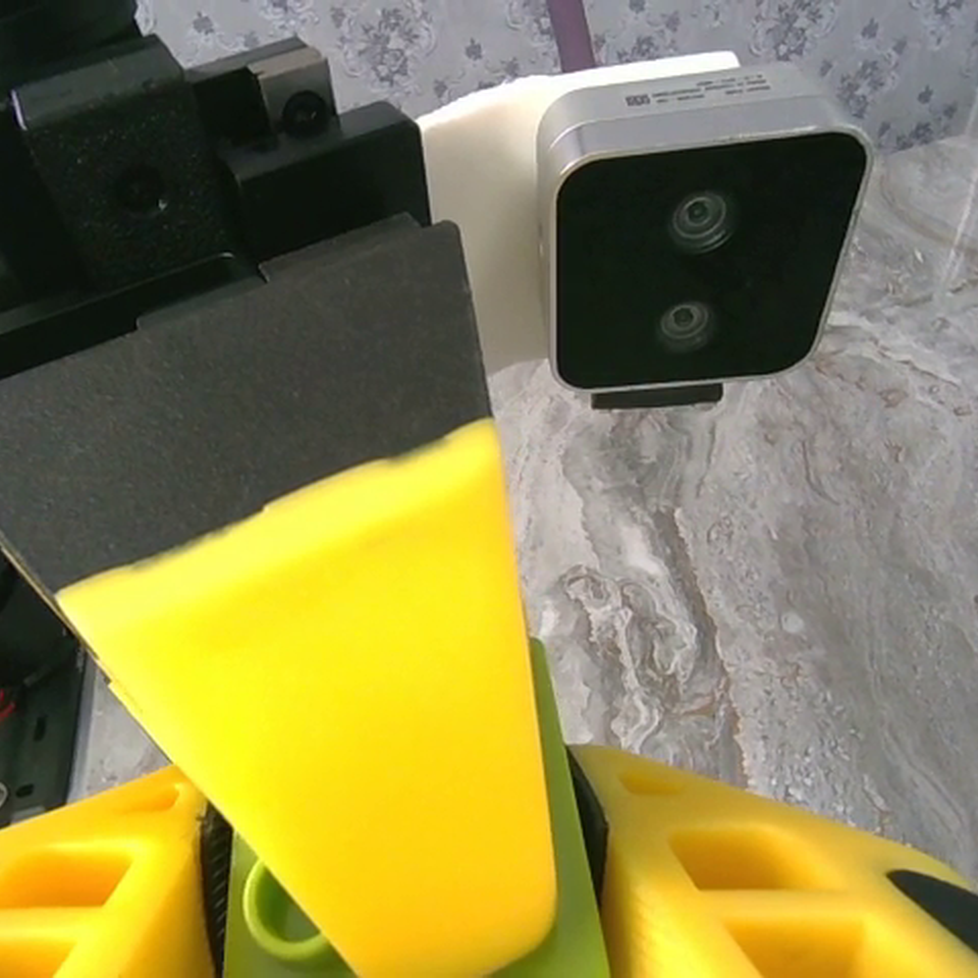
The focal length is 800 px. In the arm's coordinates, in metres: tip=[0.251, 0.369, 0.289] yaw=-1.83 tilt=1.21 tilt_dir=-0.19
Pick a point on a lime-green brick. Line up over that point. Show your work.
Lime-green brick: pixel (269, 928)
Spot straight below the gripper: (398, 791)
Error right in the picture ≈ -0.010 m
Error up in the picture ≈ -0.017 m
Picture right, in the arm's axes = (cos(yaw), sin(yaw)) = (cos(-1.83), sin(-1.83)) = (-0.256, -0.967)
Picture up, in the arm's axes = (-sin(yaw), cos(yaw)) = (0.967, -0.256)
Move = error right × picture right + error up × picture up = -0.010 × (-0.256, -0.967) + (-0.017) × (0.967, -0.256) = (-0.014, 0.014) m
Goal = tip + move = (0.251, 0.369) + (-0.014, 0.014) = (0.237, 0.383) m
Distance to move = √((-0.014)² + 0.014²) = 0.01980 m
Already lined up (within 0.02 m)? 0.01980 < 0.02, so yes
